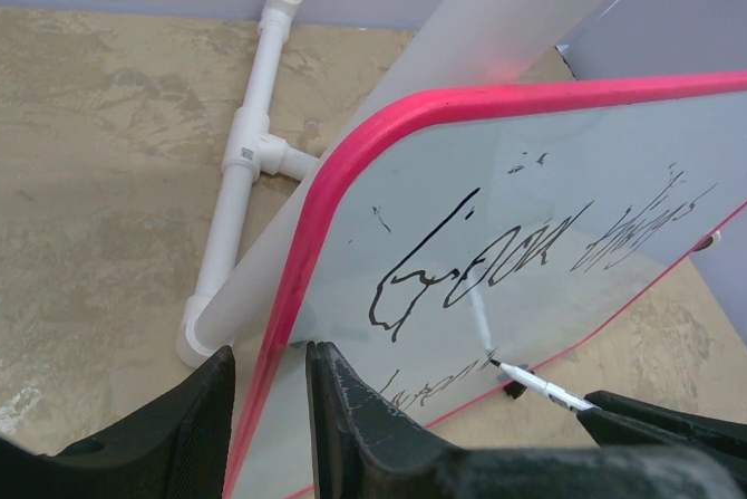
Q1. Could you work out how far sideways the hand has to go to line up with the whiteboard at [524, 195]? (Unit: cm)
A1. Right: 7.6 cm

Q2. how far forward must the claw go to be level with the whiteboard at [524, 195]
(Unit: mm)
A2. 34 mm

